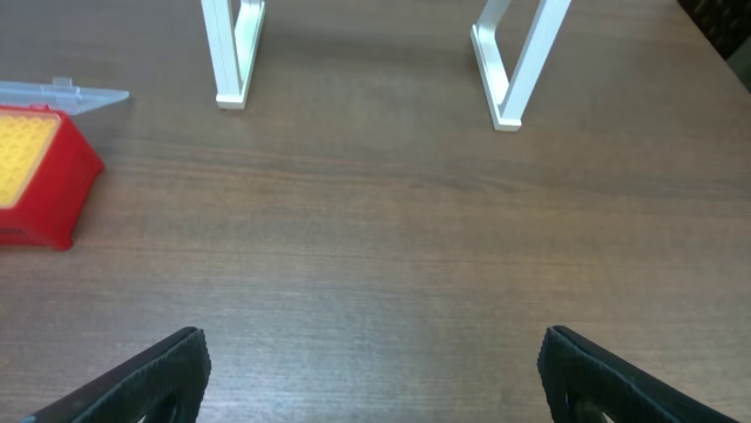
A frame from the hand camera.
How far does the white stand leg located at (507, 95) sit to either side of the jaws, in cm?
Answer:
That's 12.7 centimeters to the right.
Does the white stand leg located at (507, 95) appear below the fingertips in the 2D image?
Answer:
No.
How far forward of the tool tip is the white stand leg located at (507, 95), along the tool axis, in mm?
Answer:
About 320 millimeters, forward only.
